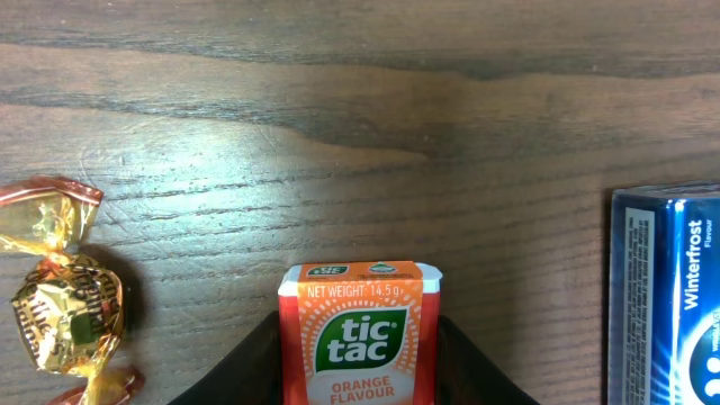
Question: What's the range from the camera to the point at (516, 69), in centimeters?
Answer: 10.1

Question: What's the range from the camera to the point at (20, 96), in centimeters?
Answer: 8.8

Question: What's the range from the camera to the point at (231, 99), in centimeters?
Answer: 9.3

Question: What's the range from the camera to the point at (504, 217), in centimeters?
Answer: 10.4

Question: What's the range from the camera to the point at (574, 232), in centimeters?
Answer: 10.7

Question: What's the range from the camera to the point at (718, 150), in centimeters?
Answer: 10.9

